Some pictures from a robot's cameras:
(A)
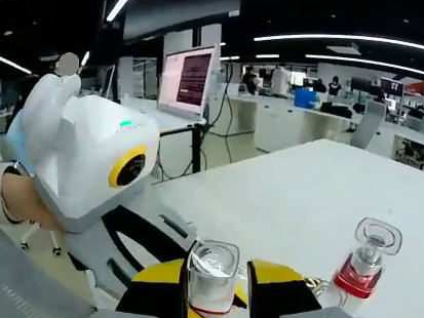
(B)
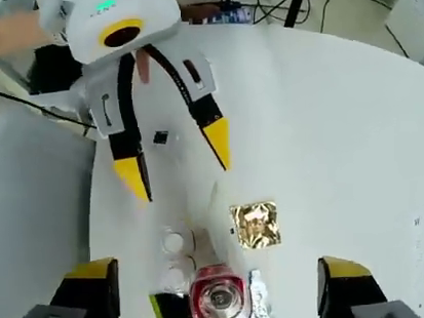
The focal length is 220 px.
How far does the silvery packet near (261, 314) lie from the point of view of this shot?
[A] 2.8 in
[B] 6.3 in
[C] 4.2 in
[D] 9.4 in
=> D
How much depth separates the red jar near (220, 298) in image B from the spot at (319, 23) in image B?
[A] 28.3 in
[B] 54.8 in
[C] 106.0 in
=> B
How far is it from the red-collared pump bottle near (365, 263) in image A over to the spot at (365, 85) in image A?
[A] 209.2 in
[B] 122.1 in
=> A
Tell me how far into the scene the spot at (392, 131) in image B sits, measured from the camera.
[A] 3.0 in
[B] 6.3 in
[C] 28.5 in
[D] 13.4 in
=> D
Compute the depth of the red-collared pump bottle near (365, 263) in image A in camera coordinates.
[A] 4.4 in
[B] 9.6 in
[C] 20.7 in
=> A
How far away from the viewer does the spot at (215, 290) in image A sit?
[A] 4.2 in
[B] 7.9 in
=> A
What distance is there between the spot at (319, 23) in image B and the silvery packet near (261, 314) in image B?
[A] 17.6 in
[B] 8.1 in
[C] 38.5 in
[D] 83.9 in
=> D
